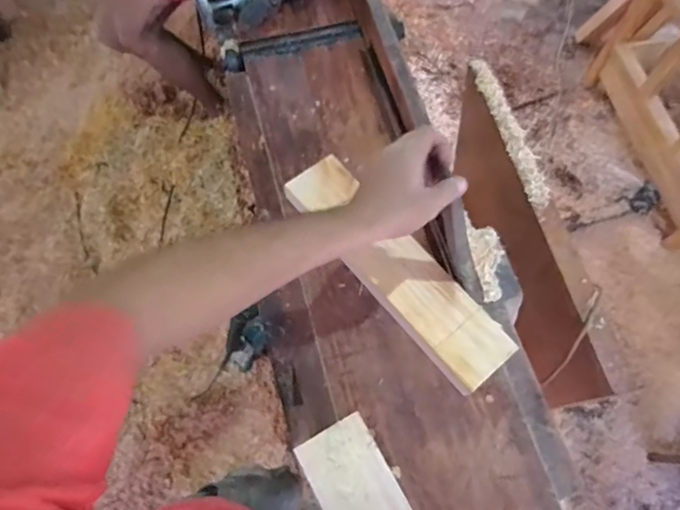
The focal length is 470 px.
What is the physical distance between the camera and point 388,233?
18.12 inches

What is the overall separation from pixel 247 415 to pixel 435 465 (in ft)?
2.607

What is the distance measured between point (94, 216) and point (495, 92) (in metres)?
1.256

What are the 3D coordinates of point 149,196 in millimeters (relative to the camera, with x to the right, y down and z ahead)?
(-625, -192, 1528)

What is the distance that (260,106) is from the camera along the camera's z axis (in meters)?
1.012

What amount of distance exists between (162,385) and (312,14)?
1.108 m

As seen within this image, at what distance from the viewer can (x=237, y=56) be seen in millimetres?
1077

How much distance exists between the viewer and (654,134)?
2168 millimetres

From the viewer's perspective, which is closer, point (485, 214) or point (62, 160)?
point (485, 214)

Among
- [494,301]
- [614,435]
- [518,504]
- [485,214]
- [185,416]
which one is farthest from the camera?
[614,435]

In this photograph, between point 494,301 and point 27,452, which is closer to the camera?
point 27,452

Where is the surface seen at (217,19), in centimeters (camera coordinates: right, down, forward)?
(-28.9, -55.9, 110.2)

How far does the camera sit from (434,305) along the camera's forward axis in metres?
0.781

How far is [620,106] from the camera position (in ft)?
7.728

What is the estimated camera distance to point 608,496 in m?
1.863

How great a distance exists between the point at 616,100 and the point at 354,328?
7.458 ft

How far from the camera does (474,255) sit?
87.5cm

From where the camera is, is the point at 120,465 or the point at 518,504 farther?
the point at 120,465

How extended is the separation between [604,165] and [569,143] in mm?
224

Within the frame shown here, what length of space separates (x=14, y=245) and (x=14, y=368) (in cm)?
163.8

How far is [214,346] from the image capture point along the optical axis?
144.5cm

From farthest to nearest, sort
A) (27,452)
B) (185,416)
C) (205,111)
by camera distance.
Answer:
1. (205,111)
2. (185,416)
3. (27,452)

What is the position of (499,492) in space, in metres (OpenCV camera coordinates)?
(0.247, 0.367, 0.721)
